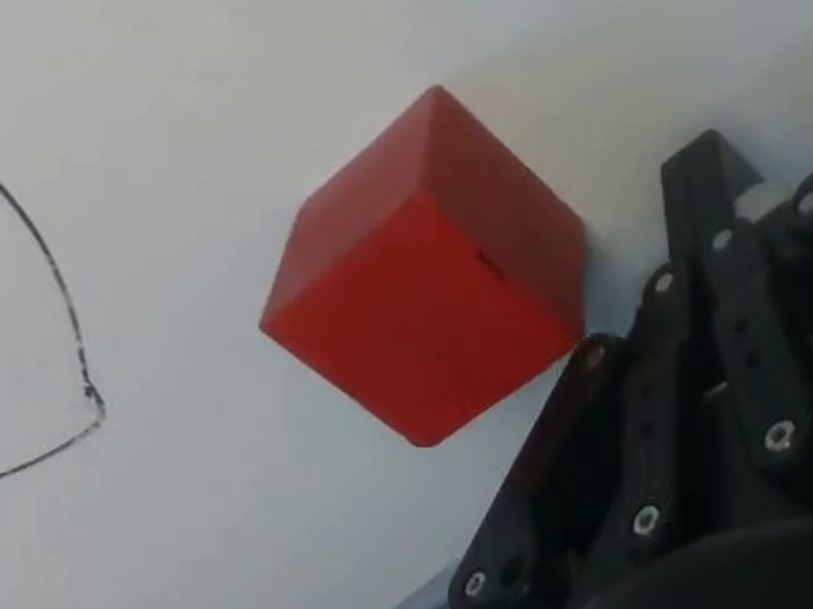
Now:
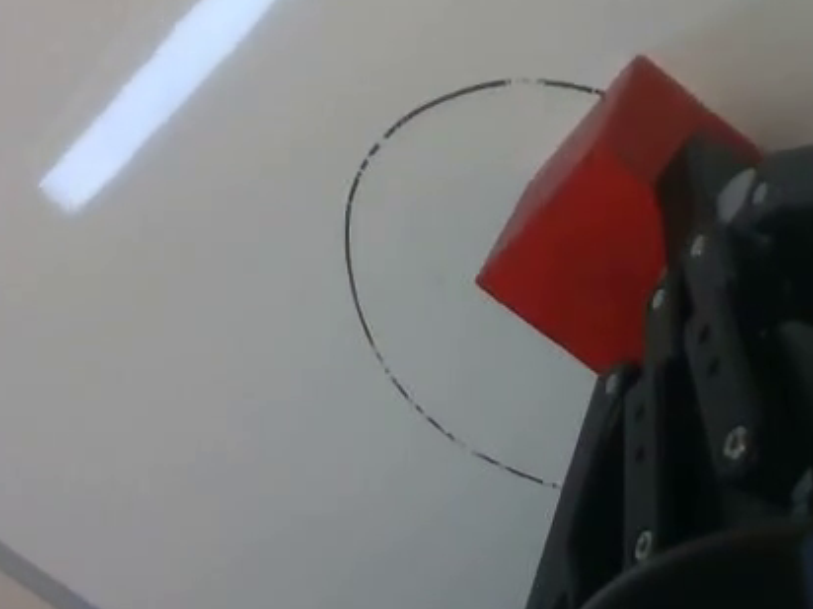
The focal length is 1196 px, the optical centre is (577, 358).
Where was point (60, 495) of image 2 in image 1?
out of view
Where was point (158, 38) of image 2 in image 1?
out of view
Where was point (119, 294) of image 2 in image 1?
out of view
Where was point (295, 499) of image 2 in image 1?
out of view
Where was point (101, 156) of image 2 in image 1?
out of view
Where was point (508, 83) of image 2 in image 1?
out of view
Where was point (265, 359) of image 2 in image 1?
out of view
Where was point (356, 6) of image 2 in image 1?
out of view
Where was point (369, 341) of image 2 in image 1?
out of view
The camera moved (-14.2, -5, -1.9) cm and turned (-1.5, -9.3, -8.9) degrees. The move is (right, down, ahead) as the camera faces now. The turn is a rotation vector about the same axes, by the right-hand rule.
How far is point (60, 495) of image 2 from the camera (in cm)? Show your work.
Match in image 1: out of view, so can't triangulate
Depth ≈ 45.2 cm
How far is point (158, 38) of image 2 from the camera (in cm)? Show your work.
Match in image 1: out of view, so can't triangulate
Depth ≈ 31.7 cm
